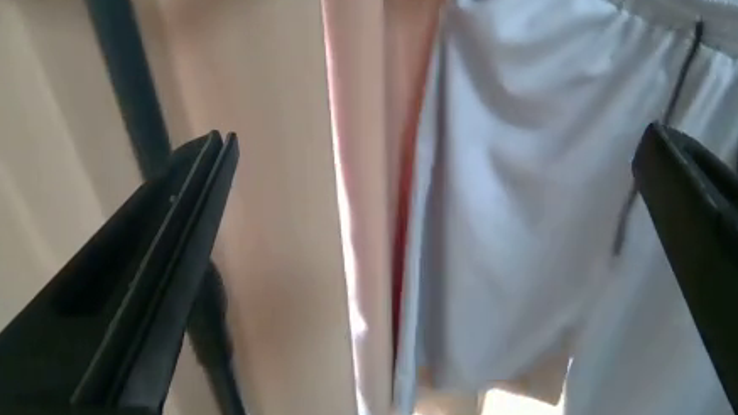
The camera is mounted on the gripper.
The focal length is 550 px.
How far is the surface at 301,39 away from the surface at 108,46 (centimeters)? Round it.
About 23 cm.
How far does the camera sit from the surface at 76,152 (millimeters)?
About 400 mm.
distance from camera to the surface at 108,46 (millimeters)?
About 200 mm.
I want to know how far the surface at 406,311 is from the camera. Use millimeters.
About 698 mm.
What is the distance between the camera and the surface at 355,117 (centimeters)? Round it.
About 47 cm.
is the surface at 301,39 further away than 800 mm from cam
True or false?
False.
